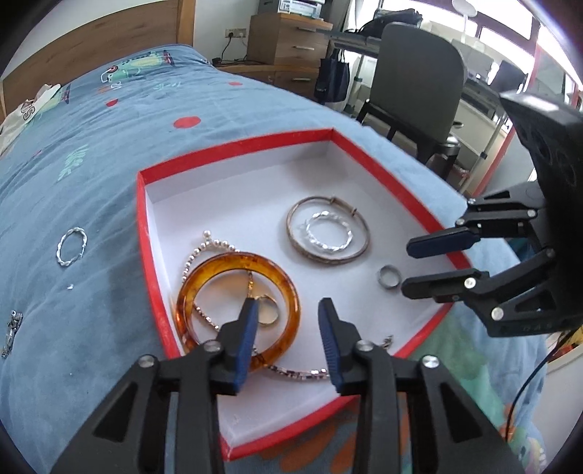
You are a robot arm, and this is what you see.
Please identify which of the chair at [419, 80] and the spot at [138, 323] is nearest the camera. the spot at [138, 323]
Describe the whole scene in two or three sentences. A white box with a red rim sits on a blue patterned bedspread, with a brown bangle, silver-coloured bangles, smaller rings and a chain or bracelet inside it. Black gripper fingers come in from the bottom, and another black robot hand reaches in from the right. A grey chair and a wooden drawer unit stand in the background.
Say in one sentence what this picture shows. Black robot grippers reach over a white box with a red rim that holds bangles, rings and other jewellery on a bed.
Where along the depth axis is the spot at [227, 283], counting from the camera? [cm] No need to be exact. Its depth is about 14 centimetres.
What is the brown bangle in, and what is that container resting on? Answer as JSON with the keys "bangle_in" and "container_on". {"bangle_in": "white box with a red rim", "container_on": "blue patterned bedspread"}
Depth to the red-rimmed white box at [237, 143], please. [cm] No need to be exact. The camera is 18 centimetres from the red-rimmed white box at [237, 143].
